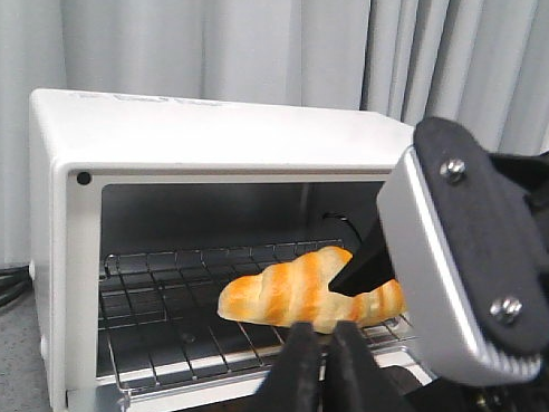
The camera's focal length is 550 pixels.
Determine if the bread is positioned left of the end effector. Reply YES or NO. YES
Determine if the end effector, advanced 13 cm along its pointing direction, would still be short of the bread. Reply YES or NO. YES
